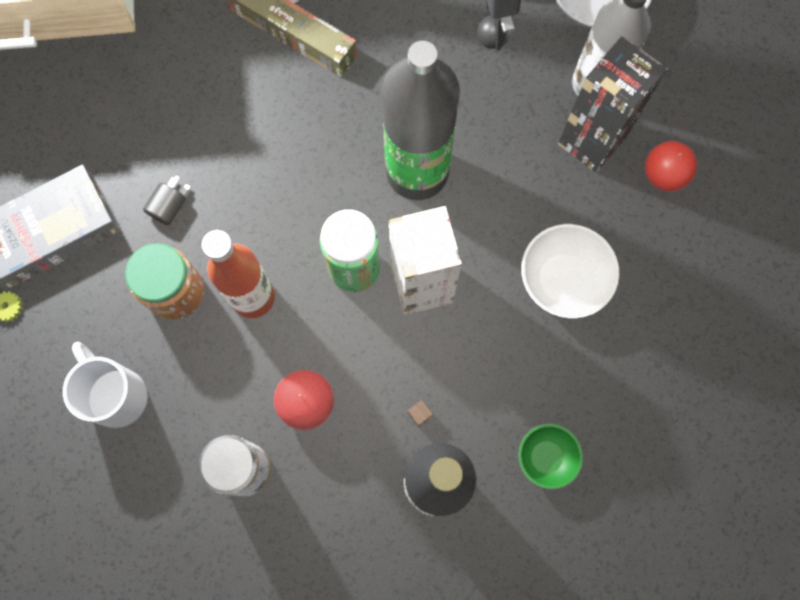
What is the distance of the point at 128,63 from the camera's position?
123.1 cm

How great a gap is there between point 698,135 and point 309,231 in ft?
1.844

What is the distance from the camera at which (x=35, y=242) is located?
3.682ft

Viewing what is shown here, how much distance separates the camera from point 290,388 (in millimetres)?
1049

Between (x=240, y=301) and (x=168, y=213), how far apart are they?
19.2cm

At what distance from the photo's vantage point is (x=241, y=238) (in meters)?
1.166

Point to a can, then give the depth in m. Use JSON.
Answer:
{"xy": [234, 466], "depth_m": 0.971}

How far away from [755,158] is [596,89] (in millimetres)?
318

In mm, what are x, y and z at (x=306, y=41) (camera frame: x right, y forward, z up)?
(-130, 1190, 360)

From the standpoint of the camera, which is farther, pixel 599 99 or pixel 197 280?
pixel 197 280

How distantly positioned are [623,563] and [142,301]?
0.681 m

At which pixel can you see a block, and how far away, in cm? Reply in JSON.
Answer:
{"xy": [420, 413], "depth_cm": 108.4}

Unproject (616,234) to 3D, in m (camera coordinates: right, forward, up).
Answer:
(0.296, 1.166, 0.089)

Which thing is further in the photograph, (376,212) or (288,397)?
(376,212)

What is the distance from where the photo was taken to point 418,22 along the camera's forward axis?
1246 millimetres

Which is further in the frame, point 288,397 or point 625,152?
point 625,152

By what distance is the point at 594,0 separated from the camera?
4.101ft

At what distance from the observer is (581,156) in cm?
117.8

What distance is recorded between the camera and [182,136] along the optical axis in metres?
1.203
